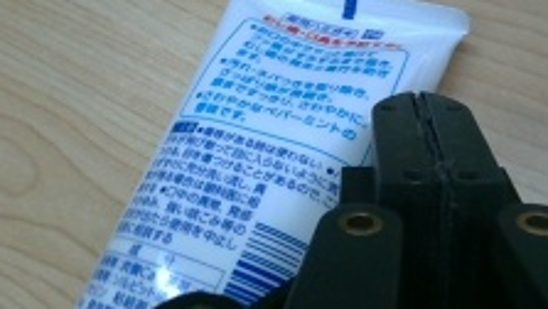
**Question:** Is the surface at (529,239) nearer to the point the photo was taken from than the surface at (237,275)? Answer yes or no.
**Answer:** yes

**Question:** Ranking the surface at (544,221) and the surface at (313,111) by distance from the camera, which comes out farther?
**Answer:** the surface at (313,111)

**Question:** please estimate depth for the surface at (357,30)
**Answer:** around 11cm

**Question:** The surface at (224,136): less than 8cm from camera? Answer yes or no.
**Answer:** no

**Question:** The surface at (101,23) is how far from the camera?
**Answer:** around 16cm

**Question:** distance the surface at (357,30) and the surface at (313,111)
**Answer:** around 2cm

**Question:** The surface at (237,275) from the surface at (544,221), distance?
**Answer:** around 5cm

